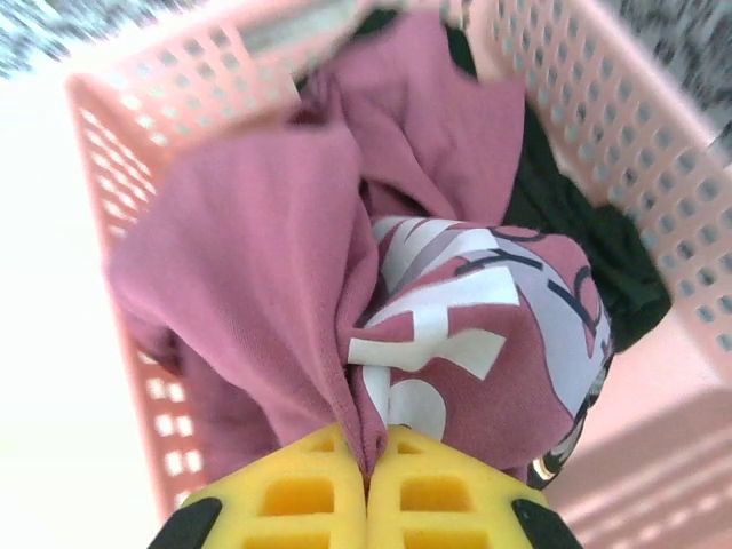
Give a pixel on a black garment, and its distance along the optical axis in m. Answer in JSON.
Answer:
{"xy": [595, 251], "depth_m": 0.224}

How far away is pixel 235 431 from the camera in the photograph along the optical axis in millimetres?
185

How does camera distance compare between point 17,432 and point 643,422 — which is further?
point 17,432

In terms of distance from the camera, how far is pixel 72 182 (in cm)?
29.9

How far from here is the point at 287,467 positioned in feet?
0.238

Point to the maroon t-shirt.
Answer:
[262, 262]

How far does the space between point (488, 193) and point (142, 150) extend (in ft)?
0.648

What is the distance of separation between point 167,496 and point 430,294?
0.412ft

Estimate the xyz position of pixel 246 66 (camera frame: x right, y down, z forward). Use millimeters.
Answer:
(-69, -122, 256)

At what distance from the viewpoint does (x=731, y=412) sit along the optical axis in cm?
21.1

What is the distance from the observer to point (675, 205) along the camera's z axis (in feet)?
0.635

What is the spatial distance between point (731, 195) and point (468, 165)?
109 mm

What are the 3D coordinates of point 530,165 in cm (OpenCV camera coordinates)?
(8.9, -6.2, 24.3)

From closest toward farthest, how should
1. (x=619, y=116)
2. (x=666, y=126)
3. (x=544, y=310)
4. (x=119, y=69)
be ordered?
(x=544, y=310) → (x=666, y=126) → (x=619, y=116) → (x=119, y=69)

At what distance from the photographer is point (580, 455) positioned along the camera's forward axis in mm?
215

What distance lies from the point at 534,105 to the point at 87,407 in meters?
0.303

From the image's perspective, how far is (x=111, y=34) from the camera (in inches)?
11.43

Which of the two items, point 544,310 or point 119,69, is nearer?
point 544,310

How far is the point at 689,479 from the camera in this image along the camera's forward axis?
0.207 metres
